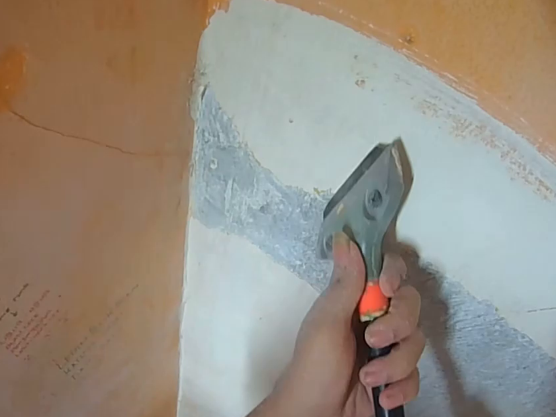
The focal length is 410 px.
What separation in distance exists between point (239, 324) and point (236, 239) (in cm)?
17.0

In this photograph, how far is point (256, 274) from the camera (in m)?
0.410

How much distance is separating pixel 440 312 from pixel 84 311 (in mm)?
307

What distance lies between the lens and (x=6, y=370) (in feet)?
0.831

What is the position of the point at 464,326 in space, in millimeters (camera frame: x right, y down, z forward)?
(149, 87, 286)

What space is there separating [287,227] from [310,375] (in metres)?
0.144

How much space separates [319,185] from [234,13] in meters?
0.134

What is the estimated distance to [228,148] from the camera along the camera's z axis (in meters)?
0.324

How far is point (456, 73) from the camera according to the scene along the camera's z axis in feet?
0.627

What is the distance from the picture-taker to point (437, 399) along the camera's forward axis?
14.08 inches

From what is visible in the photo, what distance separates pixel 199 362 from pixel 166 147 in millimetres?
493

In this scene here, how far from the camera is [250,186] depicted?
337 millimetres

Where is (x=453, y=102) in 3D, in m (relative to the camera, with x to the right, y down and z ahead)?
(0.096, -0.060, 0.202)

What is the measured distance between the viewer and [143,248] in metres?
0.362

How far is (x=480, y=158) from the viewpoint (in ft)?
0.689

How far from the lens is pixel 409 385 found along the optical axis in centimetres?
21.9

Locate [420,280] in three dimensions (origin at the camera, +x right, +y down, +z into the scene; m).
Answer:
(0.108, 0.052, 0.290)

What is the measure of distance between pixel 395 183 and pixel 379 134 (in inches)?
1.36
